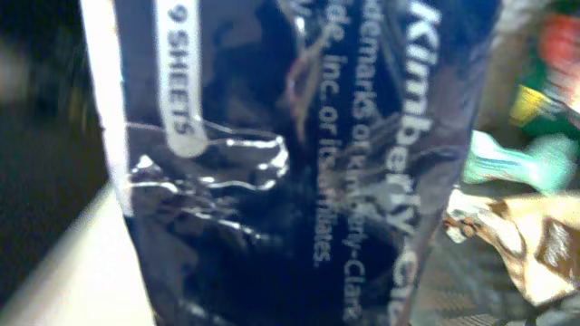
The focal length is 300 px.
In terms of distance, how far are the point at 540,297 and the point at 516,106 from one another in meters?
0.304

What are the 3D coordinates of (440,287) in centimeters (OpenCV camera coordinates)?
(23.0, 19.1, 44.9)

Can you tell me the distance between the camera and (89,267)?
47.2 cm

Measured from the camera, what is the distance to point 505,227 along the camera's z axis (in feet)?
1.383

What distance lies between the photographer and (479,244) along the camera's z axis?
433 mm

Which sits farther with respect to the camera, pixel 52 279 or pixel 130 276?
pixel 130 276

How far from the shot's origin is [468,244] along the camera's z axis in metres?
0.442

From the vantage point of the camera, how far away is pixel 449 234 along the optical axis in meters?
0.464

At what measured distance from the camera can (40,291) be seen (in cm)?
45.0

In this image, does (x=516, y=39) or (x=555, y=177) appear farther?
(x=516, y=39)

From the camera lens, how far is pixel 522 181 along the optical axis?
0.435 metres

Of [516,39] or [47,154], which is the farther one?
[516,39]

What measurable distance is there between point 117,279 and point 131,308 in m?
0.077

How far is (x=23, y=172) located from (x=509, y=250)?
707mm

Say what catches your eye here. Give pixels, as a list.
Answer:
- dark blue glossy tissue packet [299,163]

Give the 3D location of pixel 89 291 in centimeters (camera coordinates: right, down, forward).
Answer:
(-33.9, 21.4, 48.8)

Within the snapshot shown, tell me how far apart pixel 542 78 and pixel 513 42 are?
10.6 centimetres

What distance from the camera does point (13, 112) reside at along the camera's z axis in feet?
1.369
